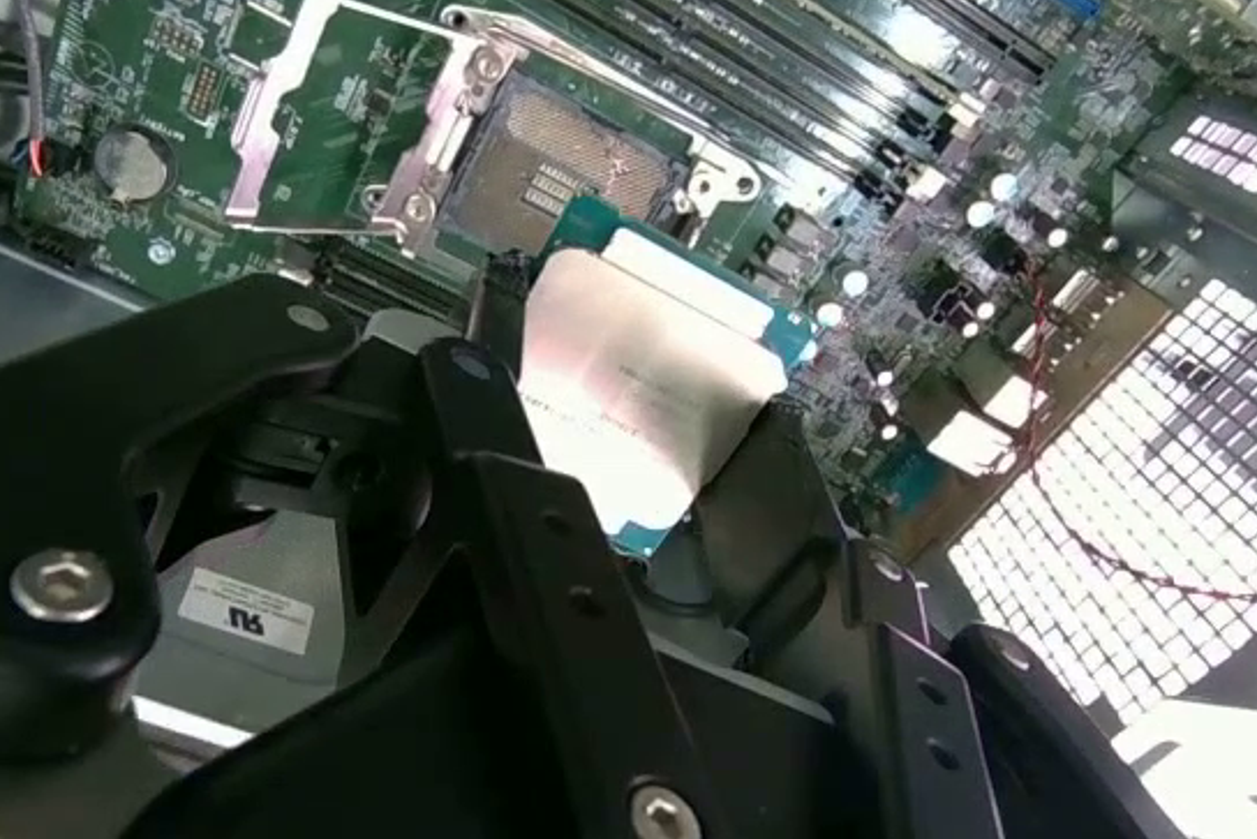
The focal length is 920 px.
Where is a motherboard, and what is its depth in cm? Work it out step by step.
Pixel: (874, 95)
Endpoints: (19, 195), (1107, 195)
Size in pixels = 1107 − 19 = 1088 px
Real size ≈ 32.8 cm
Distance from the camera = focal length × real size / size in pixels = 920 × 32.8 / 1088 = 27.7 cm
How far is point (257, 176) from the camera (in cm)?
21.9
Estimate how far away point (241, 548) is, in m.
0.23
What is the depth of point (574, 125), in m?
0.26
